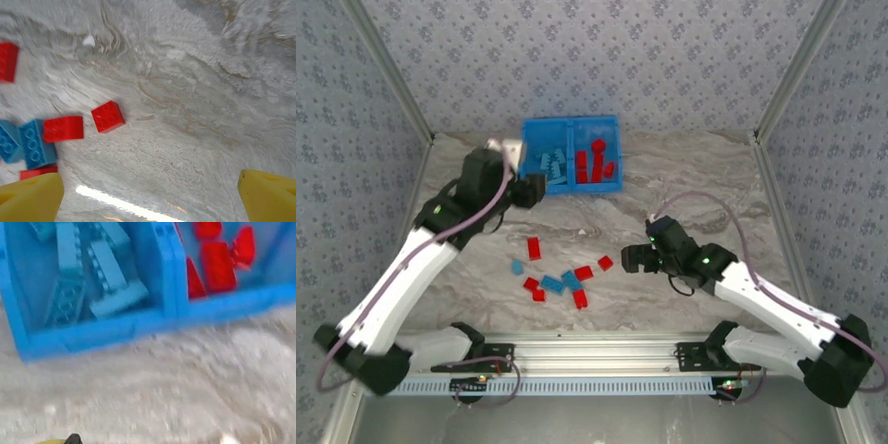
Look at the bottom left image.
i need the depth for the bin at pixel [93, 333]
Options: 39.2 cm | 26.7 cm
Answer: 39.2 cm
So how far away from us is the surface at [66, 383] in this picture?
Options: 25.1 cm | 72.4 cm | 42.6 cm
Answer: 42.6 cm
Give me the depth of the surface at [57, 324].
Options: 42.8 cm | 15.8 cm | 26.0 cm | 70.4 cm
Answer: 42.8 cm
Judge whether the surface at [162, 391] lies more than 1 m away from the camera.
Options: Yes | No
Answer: No
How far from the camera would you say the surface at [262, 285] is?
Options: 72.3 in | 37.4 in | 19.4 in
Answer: 19.4 in
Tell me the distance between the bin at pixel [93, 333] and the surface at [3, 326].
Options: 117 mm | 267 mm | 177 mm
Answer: 117 mm
